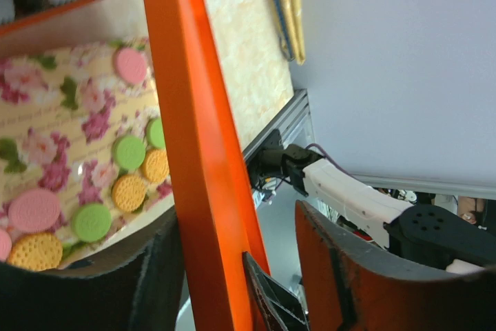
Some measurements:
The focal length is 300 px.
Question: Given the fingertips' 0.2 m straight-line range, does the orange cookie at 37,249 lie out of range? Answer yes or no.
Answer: Yes

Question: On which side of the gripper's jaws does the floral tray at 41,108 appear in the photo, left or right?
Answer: left

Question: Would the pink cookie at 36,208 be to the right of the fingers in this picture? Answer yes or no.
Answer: No

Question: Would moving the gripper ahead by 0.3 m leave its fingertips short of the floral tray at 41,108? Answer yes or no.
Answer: No

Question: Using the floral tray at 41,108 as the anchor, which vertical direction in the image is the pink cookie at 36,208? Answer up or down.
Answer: down

